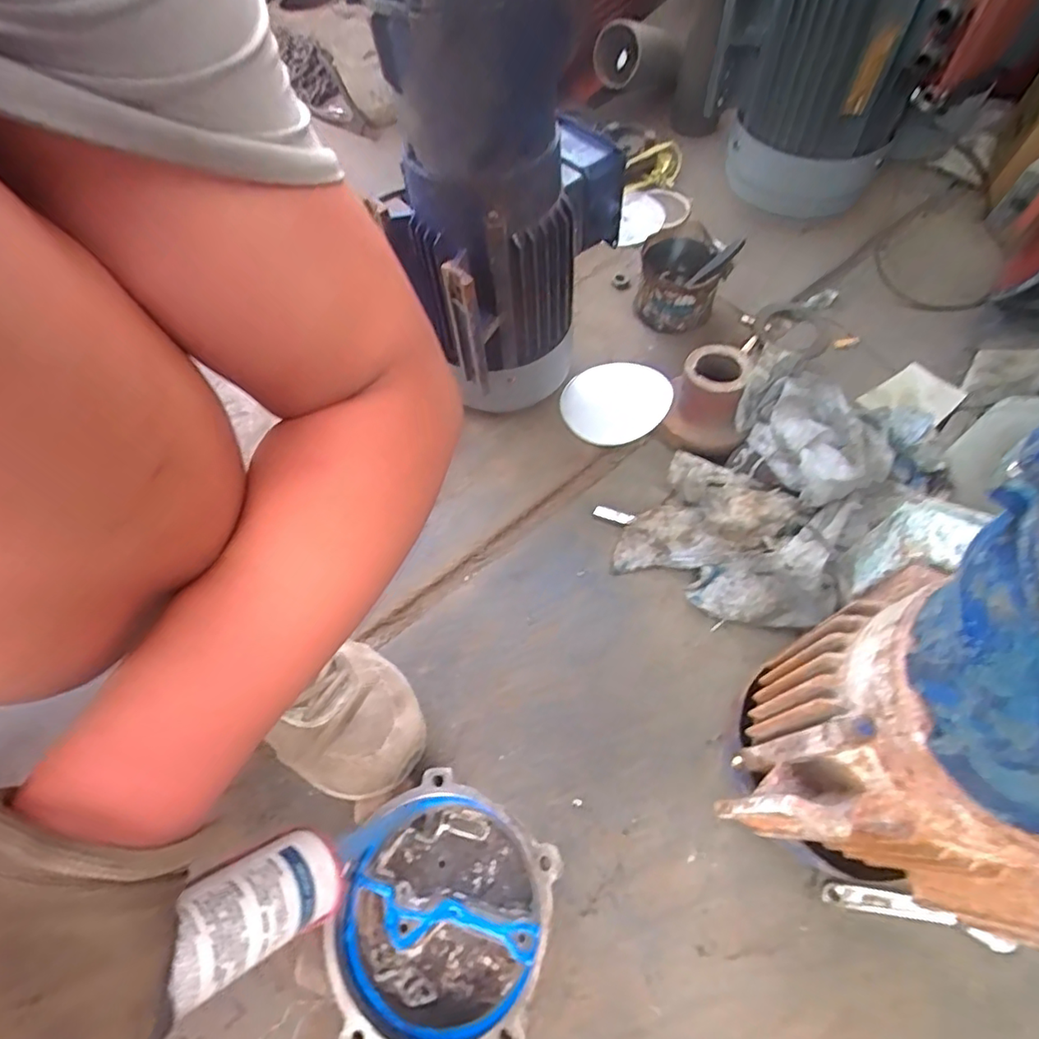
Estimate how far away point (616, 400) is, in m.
0.684
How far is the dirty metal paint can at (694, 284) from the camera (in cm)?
73.4
